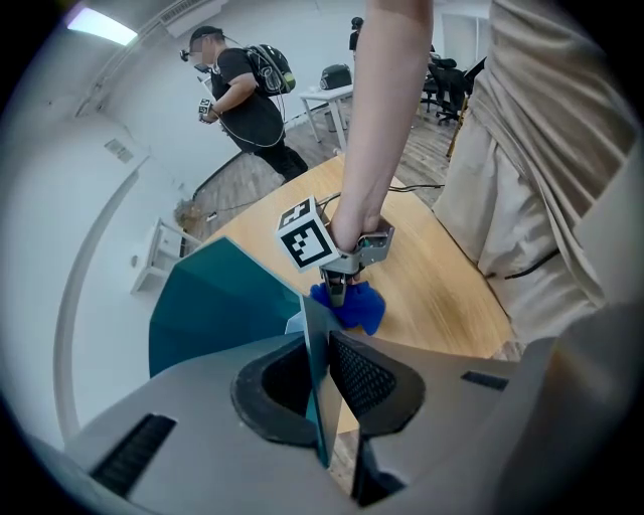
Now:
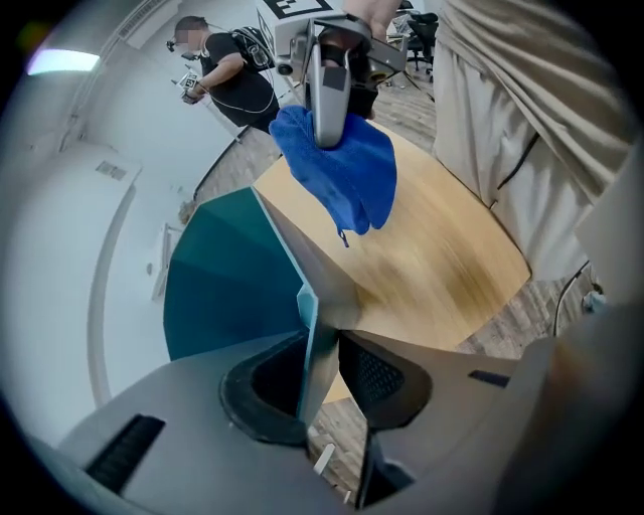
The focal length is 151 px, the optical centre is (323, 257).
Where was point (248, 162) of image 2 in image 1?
[252, 174]
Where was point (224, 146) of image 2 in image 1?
[233, 155]
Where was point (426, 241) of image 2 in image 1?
[414, 298]
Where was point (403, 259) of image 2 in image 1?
[390, 312]
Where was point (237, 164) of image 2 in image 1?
[242, 174]
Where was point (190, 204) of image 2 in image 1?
[188, 203]
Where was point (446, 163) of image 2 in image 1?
[444, 221]
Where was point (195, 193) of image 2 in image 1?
[195, 193]
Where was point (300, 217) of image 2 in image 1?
hidden
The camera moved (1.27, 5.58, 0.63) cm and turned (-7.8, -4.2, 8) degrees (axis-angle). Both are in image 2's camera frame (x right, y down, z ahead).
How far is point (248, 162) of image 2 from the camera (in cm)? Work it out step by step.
Match in image 1: (252, 174)
Lens distortion: too large to triangulate
Depth: about 220.9 cm
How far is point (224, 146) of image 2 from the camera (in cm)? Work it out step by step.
Match in image 1: (233, 155)
Lens distortion: too large to triangulate
Depth: about 264.7 cm
